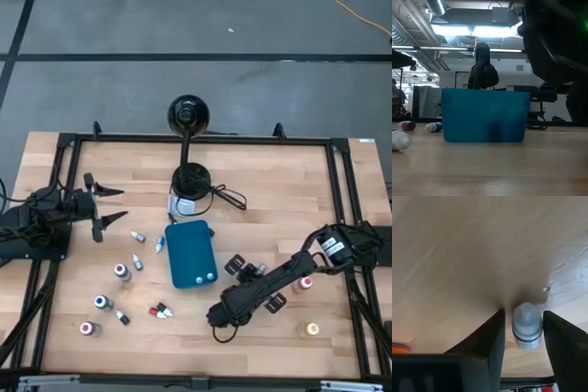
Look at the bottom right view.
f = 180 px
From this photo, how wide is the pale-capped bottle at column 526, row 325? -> Close to 0.7 inches.
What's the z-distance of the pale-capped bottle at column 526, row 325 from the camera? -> Close to 3.7 inches.
